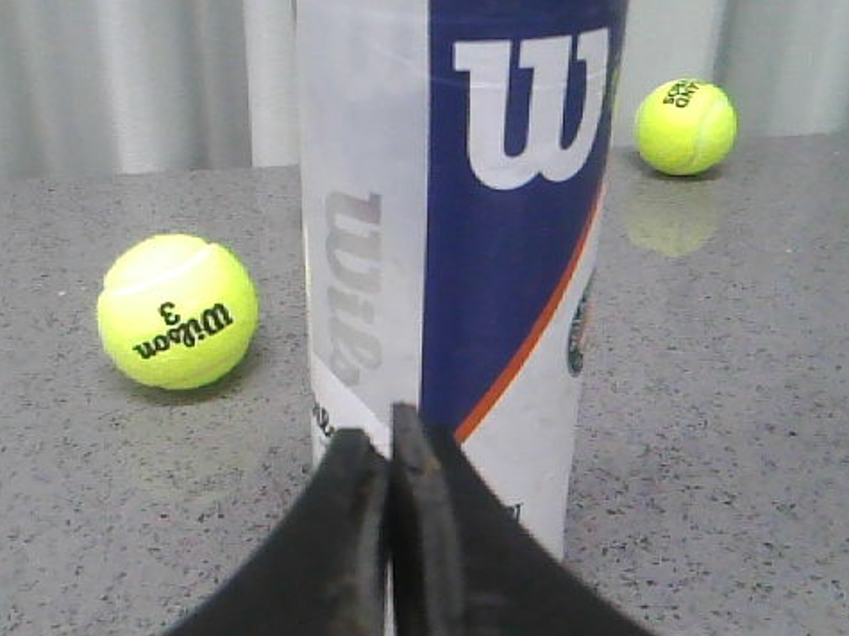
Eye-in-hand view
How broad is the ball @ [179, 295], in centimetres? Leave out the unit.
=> 6.6
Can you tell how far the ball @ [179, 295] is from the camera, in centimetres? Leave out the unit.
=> 35.8
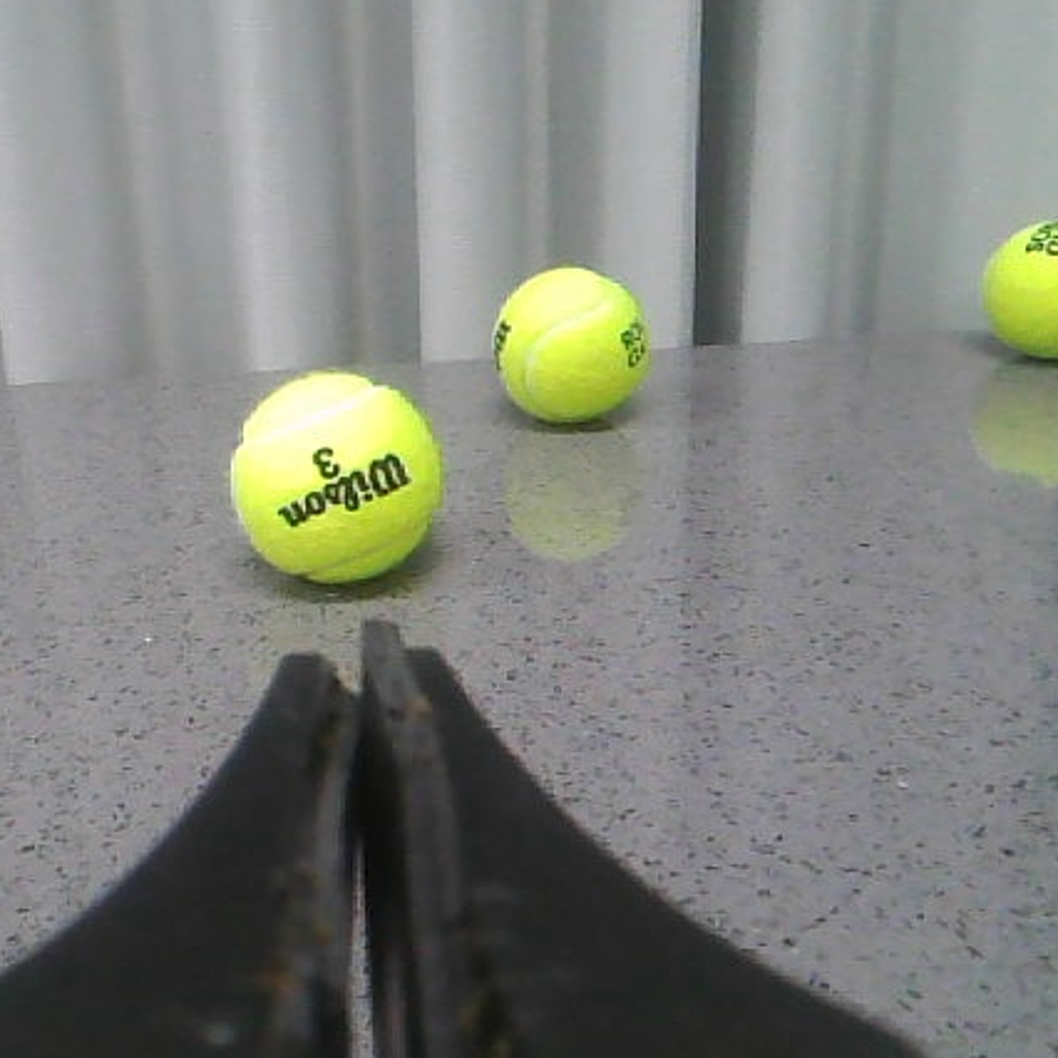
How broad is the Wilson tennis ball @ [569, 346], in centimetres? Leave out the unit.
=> 6.4
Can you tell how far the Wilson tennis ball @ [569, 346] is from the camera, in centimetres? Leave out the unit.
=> 51.0
